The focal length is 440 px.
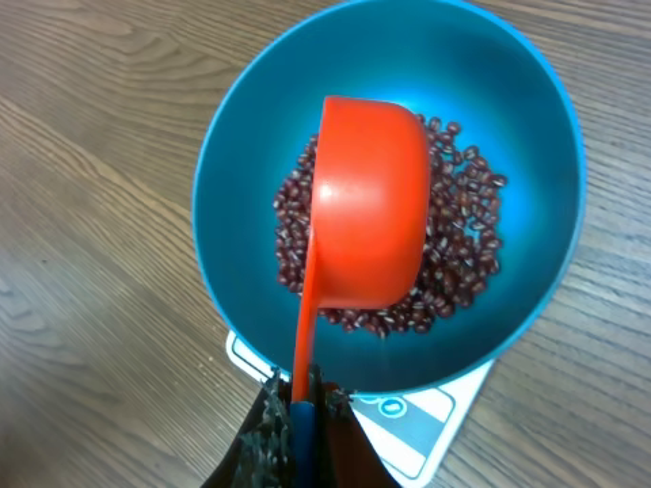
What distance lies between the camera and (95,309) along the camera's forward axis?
0.378m

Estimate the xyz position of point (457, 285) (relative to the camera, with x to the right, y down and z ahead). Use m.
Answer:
(0.064, 0.020, 0.216)

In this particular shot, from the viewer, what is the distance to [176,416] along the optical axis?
331mm

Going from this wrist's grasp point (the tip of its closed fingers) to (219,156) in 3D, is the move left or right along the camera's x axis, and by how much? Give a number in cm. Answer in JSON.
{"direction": "left", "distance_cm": 5.1}

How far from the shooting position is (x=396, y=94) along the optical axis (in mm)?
238

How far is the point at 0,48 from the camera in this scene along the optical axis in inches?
19.12

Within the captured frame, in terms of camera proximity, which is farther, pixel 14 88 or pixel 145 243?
pixel 14 88

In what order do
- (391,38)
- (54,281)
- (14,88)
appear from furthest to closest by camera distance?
1. (14,88)
2. (54,281)
3. (391,38)

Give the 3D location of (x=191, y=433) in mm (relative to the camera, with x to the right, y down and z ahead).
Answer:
(-99, 140, 323)

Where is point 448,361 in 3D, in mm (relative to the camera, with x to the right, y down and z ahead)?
(49, 47, 177)

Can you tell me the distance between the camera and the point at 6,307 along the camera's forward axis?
431mm

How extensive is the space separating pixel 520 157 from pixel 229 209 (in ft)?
0.472

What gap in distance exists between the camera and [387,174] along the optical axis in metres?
0.115

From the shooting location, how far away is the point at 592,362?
228 mm

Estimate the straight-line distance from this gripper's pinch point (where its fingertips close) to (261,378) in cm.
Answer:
20.6

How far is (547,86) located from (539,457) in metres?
0.188

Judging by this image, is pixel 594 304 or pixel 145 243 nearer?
pixel 594 304

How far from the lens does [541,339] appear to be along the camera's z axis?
0.239 m

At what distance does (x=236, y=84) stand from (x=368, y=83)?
2.76 inches

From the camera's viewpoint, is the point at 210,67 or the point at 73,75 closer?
the point at 210,67

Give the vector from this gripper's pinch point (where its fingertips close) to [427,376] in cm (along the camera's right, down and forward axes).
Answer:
(4.2, 1.6, 7.5)

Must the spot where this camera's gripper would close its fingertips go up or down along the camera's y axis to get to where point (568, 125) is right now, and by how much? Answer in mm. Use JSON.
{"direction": "up", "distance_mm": 75}

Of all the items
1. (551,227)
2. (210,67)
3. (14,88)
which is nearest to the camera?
(551,227)

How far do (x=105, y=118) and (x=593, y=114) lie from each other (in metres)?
0.387

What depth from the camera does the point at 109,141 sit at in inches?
15.50

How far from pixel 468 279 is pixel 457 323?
21mm

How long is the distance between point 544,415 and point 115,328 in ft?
1.054
